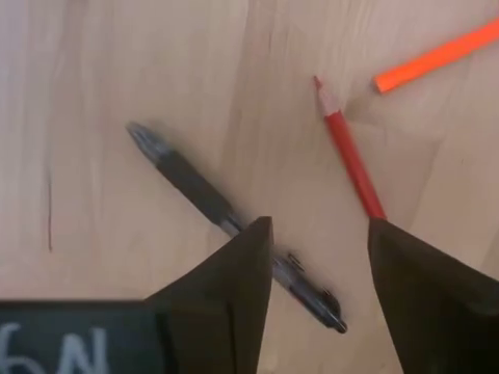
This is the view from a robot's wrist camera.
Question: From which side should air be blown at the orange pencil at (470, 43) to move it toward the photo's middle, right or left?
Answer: right

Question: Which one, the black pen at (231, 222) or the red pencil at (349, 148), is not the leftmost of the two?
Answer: the red pencil

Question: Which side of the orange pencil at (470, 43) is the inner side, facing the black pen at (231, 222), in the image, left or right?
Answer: left

